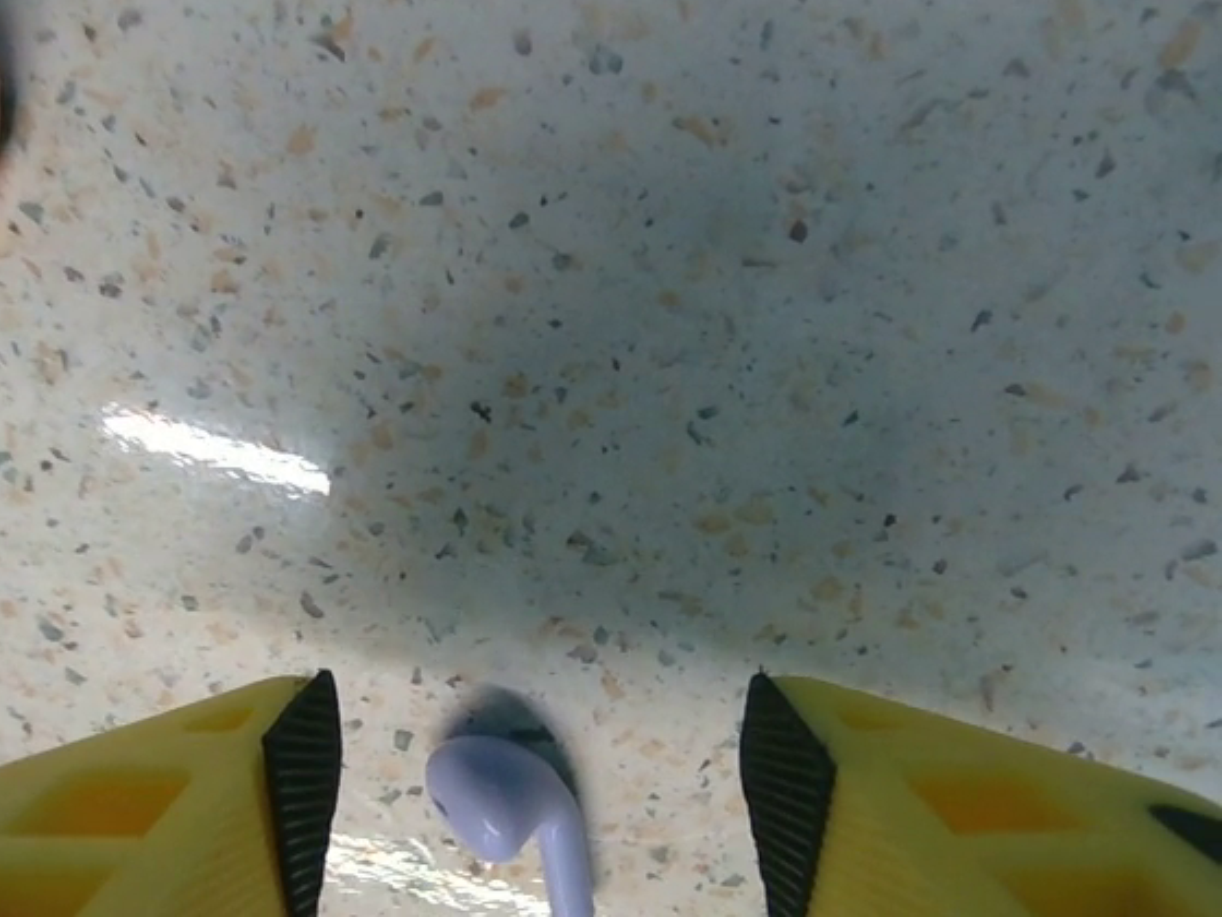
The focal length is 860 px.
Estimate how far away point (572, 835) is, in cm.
11.3
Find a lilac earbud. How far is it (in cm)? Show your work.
Location: (496, 791)
Opposite edges: (492, 861), (557, 776)
Span in pixels = sqrt((557 - 492)^2 + (861 - 776)^2) = 107 px
True span ≈ 1.3 cm
Depth = focal length * true span / span in pixels = 860 * 1.3 / 107 = 10.4 cm
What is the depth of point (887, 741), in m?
0.072
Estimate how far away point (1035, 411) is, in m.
0.093
